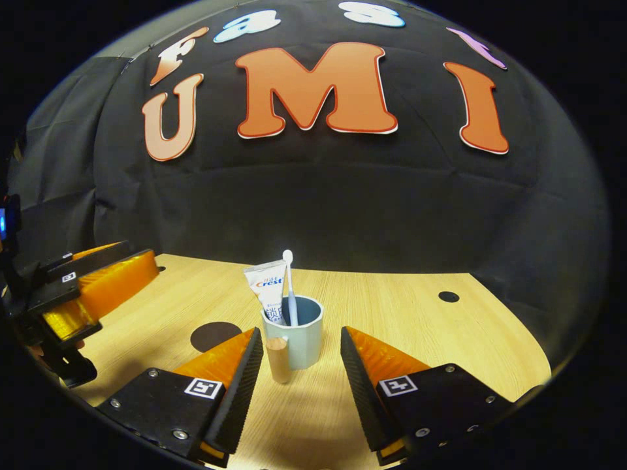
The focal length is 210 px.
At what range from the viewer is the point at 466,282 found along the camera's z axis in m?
0.407

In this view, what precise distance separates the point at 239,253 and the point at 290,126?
0.391m

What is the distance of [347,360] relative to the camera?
11.1cm

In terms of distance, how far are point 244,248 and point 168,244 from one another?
30.9 cm

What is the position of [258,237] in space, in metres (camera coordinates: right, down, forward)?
(-0.139, 0.006, 0.515)

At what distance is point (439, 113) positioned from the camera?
29.6 cm

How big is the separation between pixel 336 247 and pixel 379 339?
0.885ft

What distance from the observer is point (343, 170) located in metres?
0.403

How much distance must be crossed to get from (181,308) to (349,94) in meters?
0.576

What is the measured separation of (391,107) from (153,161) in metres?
0.651

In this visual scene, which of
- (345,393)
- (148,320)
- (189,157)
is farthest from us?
(189,157)

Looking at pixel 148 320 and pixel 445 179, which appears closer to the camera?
pixel 148 320

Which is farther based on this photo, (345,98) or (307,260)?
(307,260)

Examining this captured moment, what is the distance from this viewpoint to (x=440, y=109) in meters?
0.291

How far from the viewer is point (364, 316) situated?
330mm

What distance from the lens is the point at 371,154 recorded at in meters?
0.376

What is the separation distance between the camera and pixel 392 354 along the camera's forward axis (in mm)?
94

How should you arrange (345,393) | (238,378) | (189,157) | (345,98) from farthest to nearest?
(189,157)
(345,98)
(345,393)
(238,378)

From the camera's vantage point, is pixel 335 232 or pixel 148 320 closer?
pixel 148 320

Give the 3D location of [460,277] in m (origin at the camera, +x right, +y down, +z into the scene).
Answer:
(0.387, 0.119, 0.438)

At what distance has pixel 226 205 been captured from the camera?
1.596 feet

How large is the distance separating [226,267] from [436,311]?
1.698 feet

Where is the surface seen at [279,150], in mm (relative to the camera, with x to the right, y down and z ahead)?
(-68, -202, 403)
